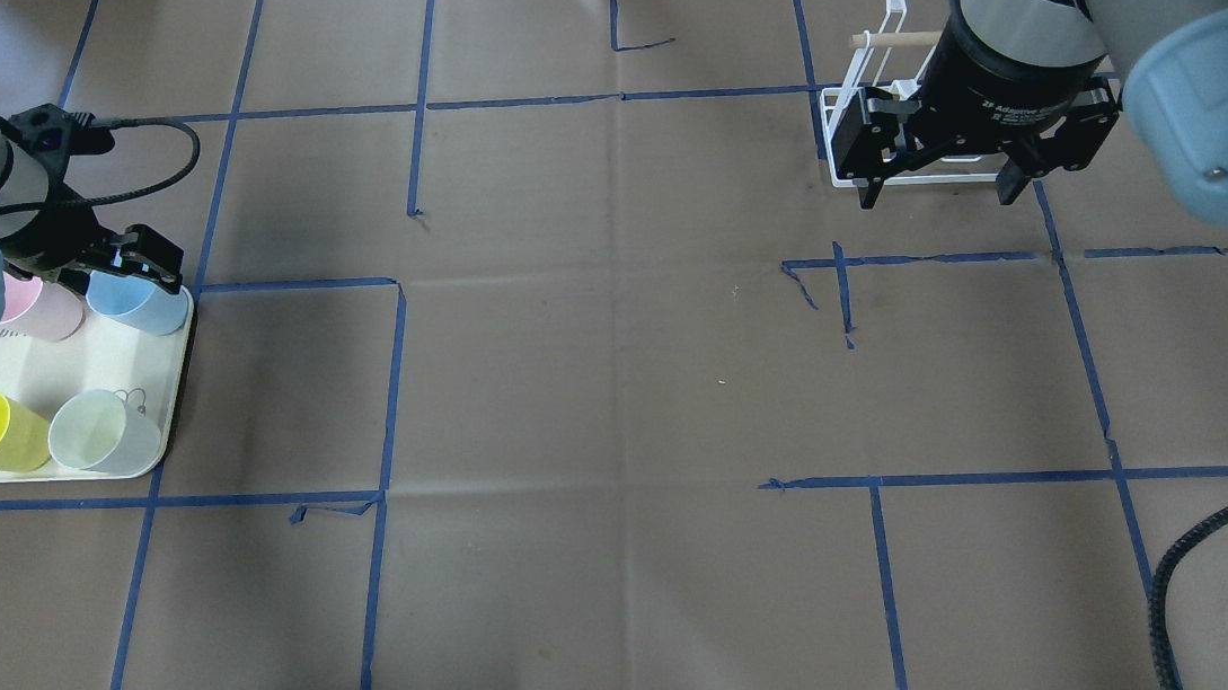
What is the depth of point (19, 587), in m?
0.78
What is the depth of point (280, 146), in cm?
98.6
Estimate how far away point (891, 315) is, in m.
0.85
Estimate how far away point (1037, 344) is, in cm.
82.6
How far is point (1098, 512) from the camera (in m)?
0.75
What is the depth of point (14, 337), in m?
0.89
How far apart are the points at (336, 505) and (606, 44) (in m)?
0.64
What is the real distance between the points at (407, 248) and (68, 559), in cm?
45.8
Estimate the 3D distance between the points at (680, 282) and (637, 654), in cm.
37.7
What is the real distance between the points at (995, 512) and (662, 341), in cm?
36.3
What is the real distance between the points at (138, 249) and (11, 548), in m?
0.39
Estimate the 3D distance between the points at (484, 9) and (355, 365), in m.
0.51
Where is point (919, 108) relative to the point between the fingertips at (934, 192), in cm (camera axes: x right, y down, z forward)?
-4.5, -3.8, -8.7
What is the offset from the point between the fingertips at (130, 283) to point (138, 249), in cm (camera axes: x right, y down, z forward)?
6.4, -2.8, -9.7
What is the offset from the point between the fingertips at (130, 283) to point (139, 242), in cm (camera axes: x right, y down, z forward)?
6.4, -3.4, -9.5
